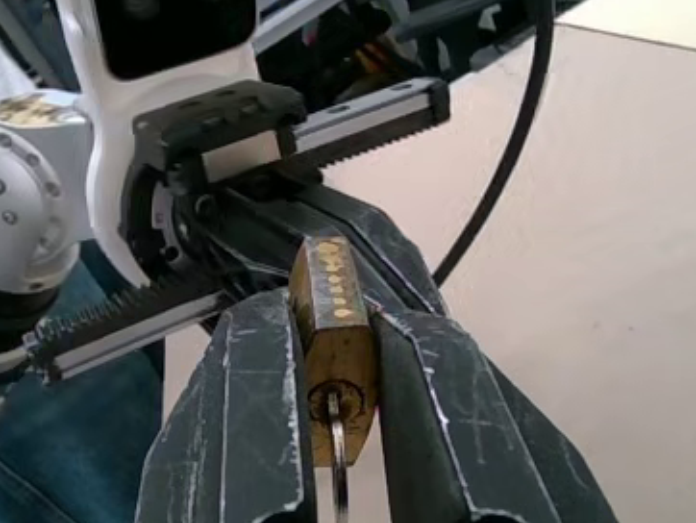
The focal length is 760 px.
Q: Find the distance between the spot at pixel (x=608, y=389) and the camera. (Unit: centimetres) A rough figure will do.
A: 29 cm
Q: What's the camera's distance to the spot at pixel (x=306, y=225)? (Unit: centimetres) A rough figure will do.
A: 17 cm
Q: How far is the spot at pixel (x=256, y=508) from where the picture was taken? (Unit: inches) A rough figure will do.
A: 2 in
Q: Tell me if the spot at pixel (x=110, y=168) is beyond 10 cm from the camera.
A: yes
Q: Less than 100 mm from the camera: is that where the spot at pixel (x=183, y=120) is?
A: no
